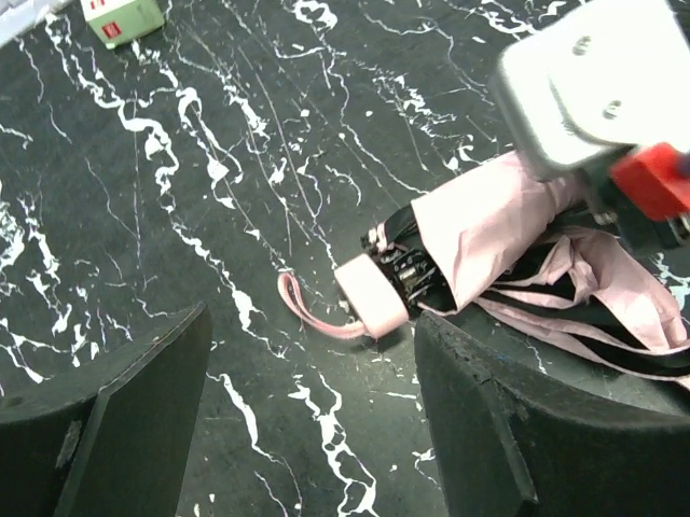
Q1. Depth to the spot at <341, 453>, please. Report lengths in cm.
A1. Roughly 27.7 cm.

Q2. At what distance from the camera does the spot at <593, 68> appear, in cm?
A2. Roughly 13.0 cm.

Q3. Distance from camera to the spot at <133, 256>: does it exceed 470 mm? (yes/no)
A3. No.

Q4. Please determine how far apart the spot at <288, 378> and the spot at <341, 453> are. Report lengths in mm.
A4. Roughly 56 mm.

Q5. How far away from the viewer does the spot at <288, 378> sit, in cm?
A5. Roughly 29.5 cm.

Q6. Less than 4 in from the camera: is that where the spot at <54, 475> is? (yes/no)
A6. Yes.

